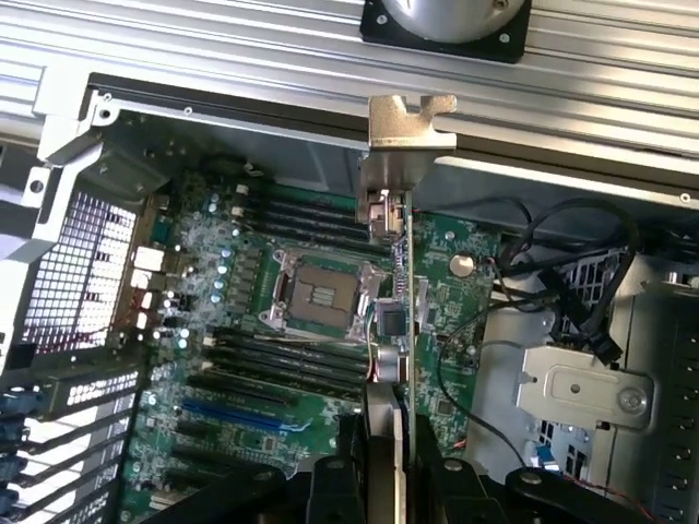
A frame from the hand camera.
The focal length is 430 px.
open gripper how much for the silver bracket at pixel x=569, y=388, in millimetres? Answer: 48 millimetres
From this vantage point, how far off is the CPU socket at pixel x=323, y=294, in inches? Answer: 14.9 inches
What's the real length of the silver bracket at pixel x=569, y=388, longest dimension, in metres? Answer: 0.083 metres
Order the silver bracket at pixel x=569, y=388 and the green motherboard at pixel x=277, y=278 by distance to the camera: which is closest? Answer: The silver bracket
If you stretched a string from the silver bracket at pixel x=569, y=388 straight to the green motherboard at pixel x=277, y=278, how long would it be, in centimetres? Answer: 23.9 centimetres
